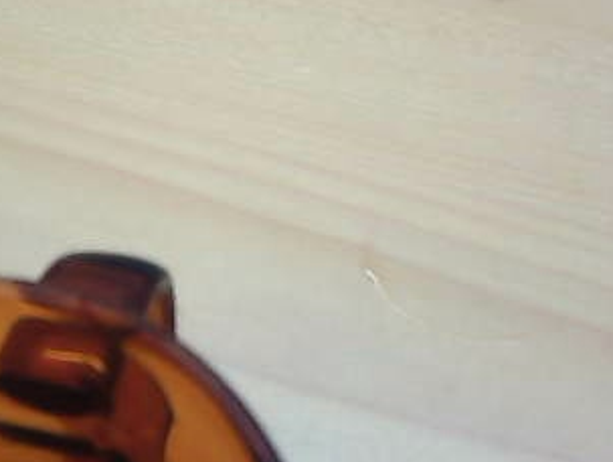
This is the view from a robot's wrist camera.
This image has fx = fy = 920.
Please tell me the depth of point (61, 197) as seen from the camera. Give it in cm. 17.2 cm
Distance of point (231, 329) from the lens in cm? 15.5 cm
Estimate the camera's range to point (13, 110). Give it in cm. 18.9 cm
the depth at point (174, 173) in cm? 17.9 cm
